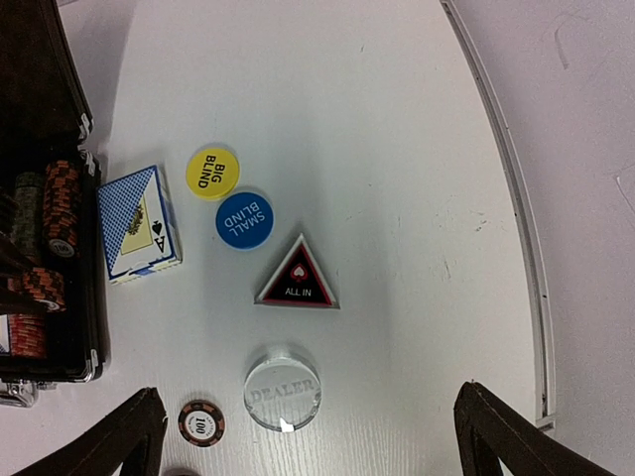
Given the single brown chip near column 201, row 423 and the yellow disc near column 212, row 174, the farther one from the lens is the yellow disc.
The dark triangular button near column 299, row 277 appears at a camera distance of 278 millimetres.
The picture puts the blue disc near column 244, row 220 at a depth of 288 millimetres.
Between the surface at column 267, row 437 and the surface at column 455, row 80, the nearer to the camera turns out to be the surface at column 267, row 437.
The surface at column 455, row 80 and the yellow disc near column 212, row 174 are 295 millimetres apart.
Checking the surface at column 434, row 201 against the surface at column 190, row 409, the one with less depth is the surface at column 190, row 409.
